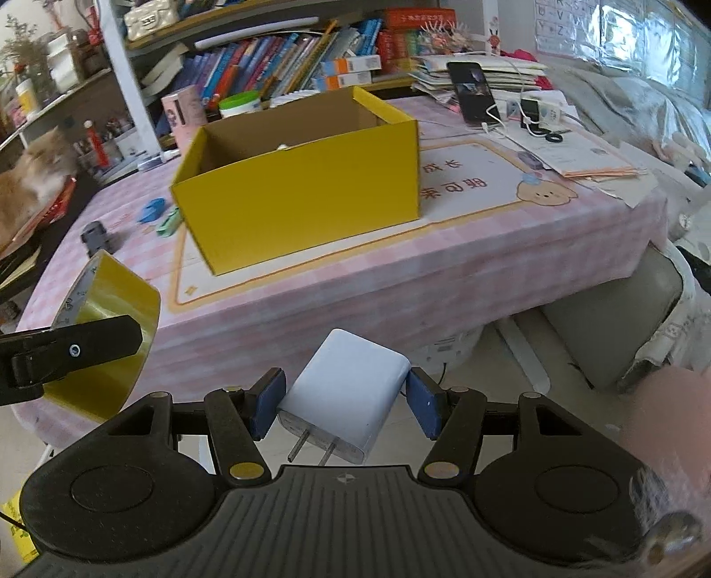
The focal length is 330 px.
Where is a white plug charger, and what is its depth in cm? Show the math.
Position in the image: (351, 391)
Endpoints: (315, 445), (368, 340)
Apparent span = √((368 − 315)² + (445 − 340)²) = 118 px
Actual span ≈ 4.6 cm
Distance = focal length × actual span / apparent span = 330 × 4.6 / 118 = 12.9 cm
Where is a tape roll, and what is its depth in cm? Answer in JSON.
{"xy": [107, 303], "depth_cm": 11.8}
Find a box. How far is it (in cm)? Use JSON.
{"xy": [302, 191], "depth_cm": 29.7}
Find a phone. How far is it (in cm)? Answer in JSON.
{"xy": [473, 91], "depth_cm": 51.0}
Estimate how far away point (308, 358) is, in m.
0.38
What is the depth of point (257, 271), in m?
0.33
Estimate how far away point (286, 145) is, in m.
0.45
